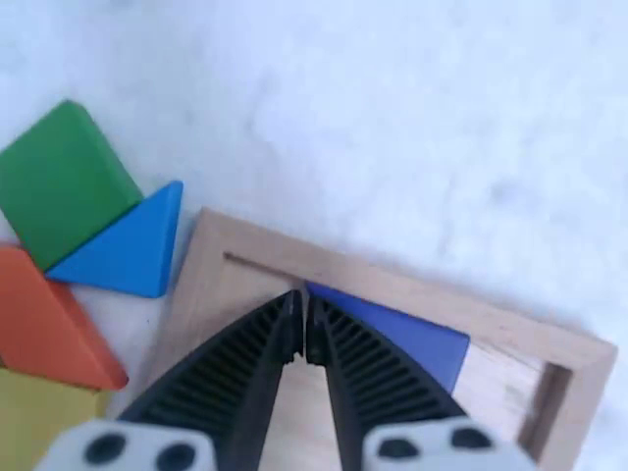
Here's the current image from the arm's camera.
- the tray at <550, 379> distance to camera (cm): 12.7
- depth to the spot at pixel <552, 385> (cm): 12.6
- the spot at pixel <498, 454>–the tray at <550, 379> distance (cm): 6.7
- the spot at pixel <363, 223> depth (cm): 12.6
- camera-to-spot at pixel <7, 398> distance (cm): 13.4
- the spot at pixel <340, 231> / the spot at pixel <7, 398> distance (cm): 11.4
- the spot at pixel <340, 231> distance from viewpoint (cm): 12.7
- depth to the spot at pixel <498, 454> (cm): 7.0
